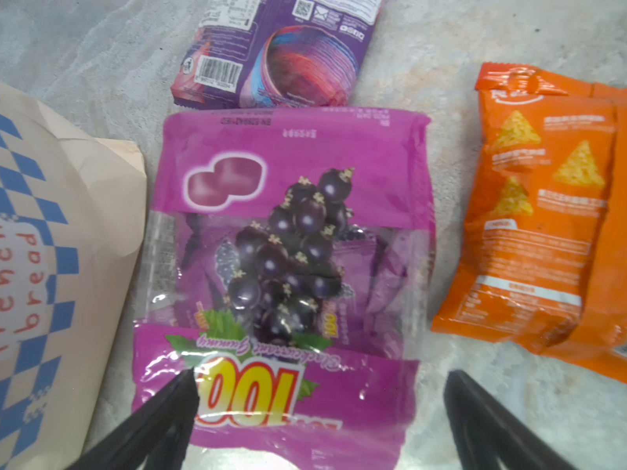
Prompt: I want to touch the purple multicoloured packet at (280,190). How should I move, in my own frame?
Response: Left by 1.7 cm, up by 5.0 cm, forward by 5.6 cm

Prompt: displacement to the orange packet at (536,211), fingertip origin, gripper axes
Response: Right by 10.2 cm, up by 4.2 cm, forward by 5.2 cm

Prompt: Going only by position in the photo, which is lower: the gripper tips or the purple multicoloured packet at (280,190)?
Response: The gripper tips

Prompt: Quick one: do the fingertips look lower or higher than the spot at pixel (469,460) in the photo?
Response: Higher

